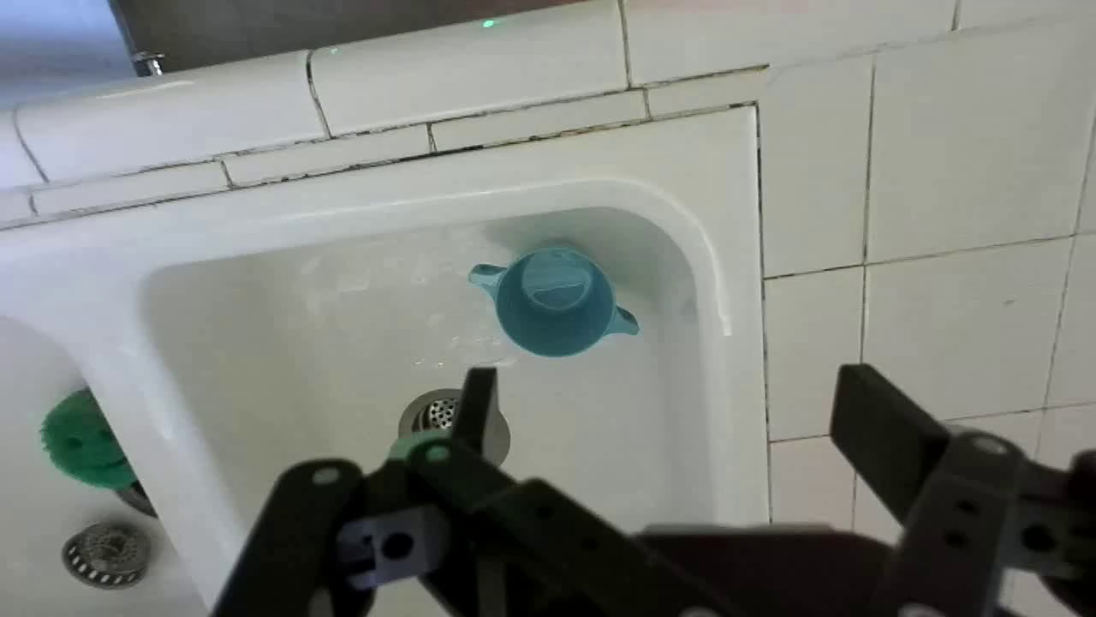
**Suppose a robot must pull the green sponge at (86, 441), not push it, so it ends up further off-centre in the image. Which side of the green sponge at (86, 441) should the gripper hold, right or left?
A) right
B) left**
B

**With x increasing rightward in the image, would sorting the list [the blue two-handled cup at (556, 317), the strainer at (104, 555)] by ascending x leave it unchanged?
A) yes
B) no**
B

**Looking through the camera, which side of the blue two-handled cup at (556, 317) does the strainer at (104, 555) sit on, right or left?
A) right
B) left**
B

